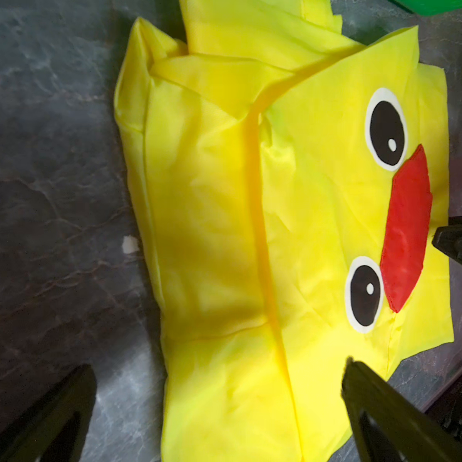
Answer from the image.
The yellow garment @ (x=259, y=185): lateral and vertical shift needed to align the TCP? (in cm)
1.6 centimetres to the right / 5.6 centimetres up
What's the approach distance from the fingertips to the yellow garment? (in cm)
3.7 centimetres
